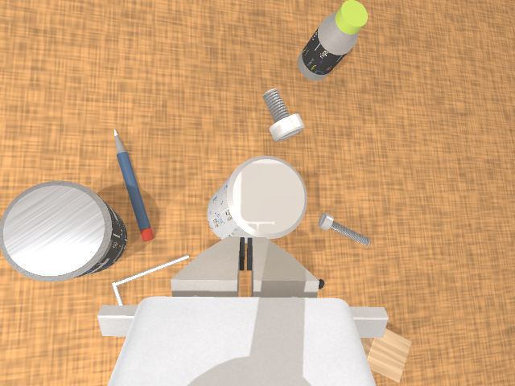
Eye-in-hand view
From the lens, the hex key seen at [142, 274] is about 33.9 cm away.
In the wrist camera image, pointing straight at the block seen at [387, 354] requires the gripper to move down.
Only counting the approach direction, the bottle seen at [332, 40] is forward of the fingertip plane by 25.9 cm.
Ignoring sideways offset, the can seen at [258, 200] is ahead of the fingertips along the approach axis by 9.0 cm.
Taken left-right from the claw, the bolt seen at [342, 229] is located 10.7 cm to the right.
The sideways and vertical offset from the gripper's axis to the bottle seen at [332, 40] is 9.1 cm to the right and 7.6 cm up.
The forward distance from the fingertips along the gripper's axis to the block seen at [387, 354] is 9.4 cm.
